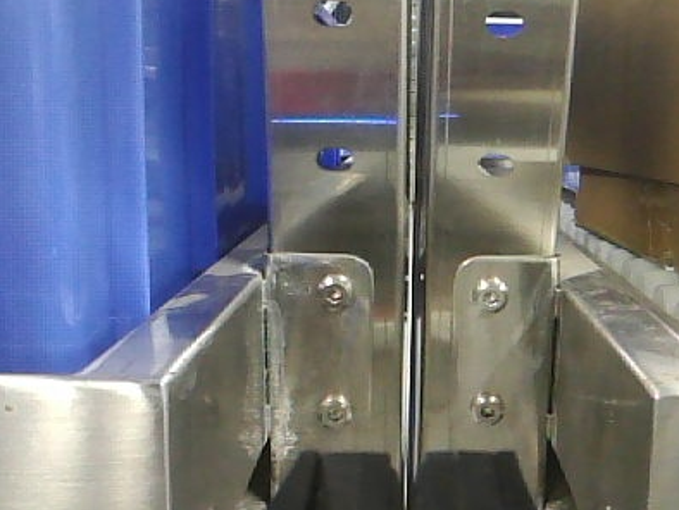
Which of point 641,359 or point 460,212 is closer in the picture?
point 641,359

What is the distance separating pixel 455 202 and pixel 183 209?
10.9cm

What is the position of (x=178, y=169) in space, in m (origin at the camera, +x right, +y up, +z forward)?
(-0.061, 0.032, 0.327)

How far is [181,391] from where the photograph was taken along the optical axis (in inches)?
7.58

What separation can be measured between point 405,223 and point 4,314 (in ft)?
0.448

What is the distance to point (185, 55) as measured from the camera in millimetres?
340

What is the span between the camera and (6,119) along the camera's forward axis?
0.218 m

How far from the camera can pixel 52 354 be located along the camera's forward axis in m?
0.234

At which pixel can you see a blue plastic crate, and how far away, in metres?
(52, 116), 0.220 metres

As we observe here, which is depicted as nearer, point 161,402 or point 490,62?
point 161,402

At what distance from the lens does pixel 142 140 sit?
26.5 centimetres

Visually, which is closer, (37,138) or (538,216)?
(37,138)

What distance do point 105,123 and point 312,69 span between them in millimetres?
71

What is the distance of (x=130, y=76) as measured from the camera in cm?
25.2

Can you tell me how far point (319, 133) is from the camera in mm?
290

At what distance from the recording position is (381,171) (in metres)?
0.294

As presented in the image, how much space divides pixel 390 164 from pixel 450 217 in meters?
0.030

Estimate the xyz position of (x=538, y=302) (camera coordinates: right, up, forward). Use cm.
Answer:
(7.4, -1.8, 31.1)
